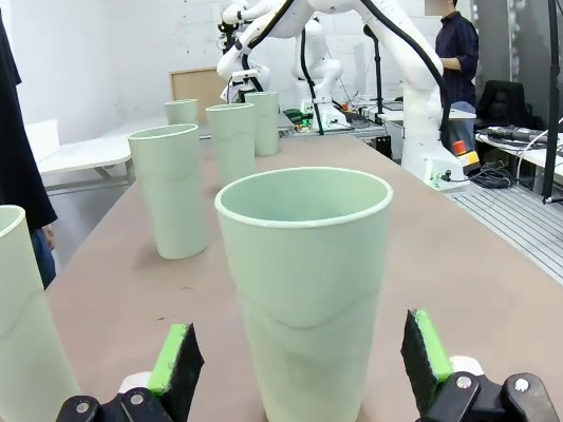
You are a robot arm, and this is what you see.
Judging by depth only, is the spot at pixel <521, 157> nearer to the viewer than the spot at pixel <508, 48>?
Yes
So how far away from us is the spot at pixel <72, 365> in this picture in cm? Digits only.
29
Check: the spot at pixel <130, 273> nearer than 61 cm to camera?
Yes
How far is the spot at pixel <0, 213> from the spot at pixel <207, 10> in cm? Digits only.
370
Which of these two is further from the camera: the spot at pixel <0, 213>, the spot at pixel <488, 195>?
spot at pixel <488, 195>
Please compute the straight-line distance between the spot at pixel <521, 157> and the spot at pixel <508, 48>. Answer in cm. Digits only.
317
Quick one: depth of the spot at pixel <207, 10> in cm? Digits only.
331
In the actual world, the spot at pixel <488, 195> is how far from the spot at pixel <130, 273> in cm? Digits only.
97
